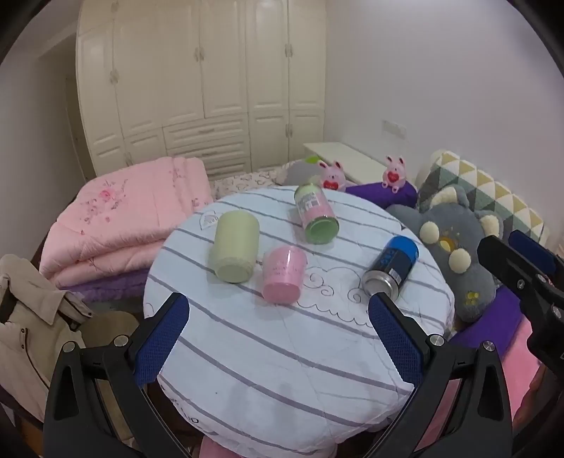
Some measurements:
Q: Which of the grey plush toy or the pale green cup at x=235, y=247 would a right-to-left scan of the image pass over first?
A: The grey plush toy
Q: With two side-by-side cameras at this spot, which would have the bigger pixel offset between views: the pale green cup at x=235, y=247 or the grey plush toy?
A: The pale green cup
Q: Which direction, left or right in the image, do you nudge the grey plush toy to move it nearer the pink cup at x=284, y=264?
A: Left
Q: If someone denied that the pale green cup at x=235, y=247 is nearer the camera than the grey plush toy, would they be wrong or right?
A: Wrong
